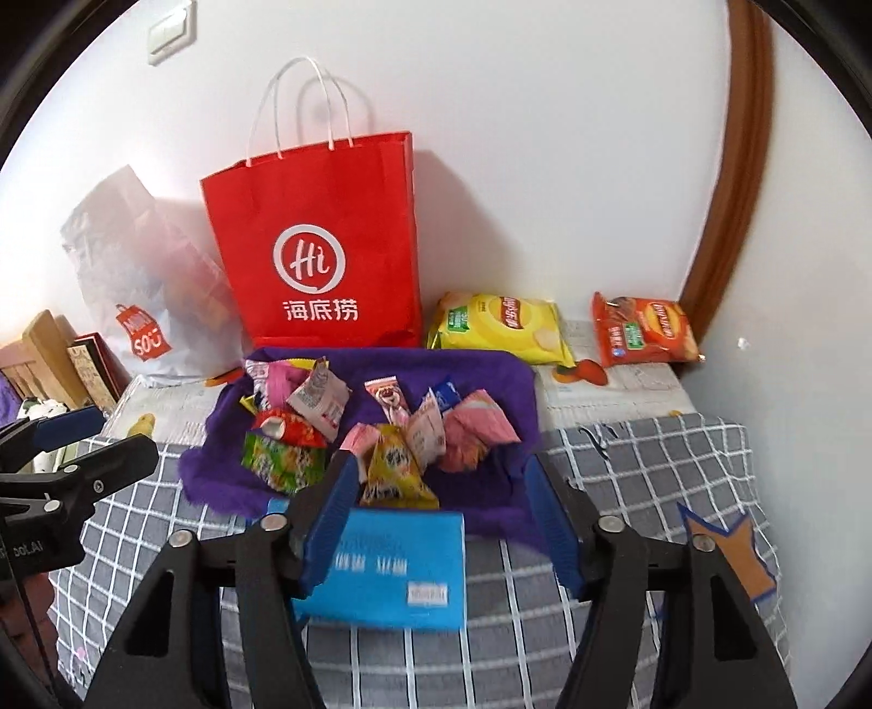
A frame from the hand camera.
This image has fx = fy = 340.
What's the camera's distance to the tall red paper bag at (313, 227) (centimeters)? 29.8 centimeters
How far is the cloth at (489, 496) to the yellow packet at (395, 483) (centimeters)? 8.6 centimeters
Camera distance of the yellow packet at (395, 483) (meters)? 0.262 meters
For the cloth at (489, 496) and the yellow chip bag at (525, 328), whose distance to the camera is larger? the yellow chip bag
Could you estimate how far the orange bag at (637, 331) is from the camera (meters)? 0.427 meters
